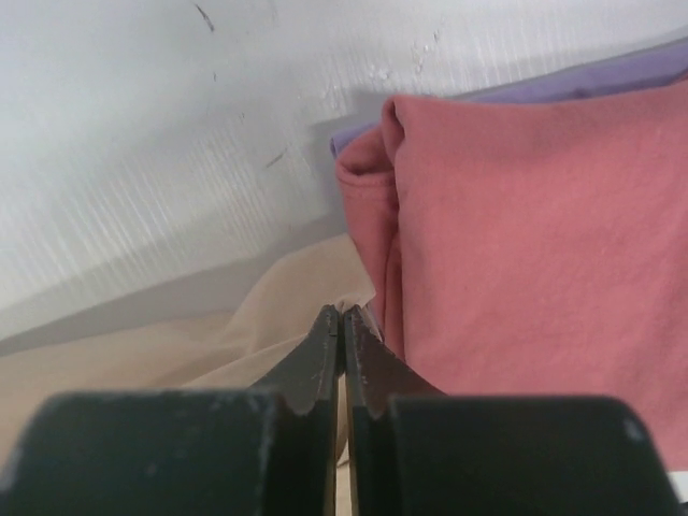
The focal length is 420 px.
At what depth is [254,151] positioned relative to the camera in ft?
0.72

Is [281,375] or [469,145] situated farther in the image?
[469,145]

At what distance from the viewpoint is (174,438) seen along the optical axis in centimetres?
3.2

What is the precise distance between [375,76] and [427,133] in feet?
0.23

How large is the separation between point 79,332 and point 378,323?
0.17m

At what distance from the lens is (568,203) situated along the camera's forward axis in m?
0.18

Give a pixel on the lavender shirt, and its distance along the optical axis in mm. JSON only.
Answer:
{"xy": [602, 75], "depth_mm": 199}

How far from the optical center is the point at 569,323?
207 mm

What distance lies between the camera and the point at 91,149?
21.4cm

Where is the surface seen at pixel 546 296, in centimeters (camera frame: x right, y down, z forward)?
(9.4, 1.5, 20.0)

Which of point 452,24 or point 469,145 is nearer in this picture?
point 469,145

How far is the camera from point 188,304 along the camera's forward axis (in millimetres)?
244

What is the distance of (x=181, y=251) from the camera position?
0.770 feet

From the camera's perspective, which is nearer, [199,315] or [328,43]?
[328,43]

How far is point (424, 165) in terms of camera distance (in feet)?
0.50

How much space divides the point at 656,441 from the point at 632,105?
0.19 metres

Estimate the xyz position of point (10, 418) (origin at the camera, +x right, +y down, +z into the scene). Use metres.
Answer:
(-0.185, 0.084, 0.228)

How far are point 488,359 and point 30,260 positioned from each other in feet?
0.82
